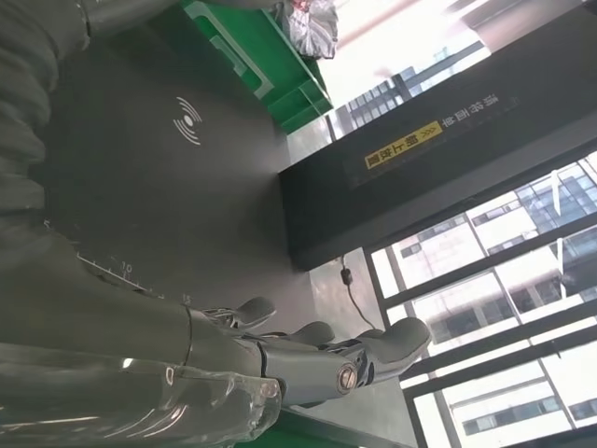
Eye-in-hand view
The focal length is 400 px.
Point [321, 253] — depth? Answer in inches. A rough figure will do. Depth: 19 inches.
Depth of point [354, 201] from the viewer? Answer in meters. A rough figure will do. Maybe 0.48 meters.
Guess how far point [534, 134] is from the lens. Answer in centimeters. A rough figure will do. Its depth is about 39 centimeters.
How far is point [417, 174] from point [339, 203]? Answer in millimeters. 99 millimeters
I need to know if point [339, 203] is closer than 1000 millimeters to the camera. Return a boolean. True
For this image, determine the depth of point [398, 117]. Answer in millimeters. 503 millimeters from the camera.
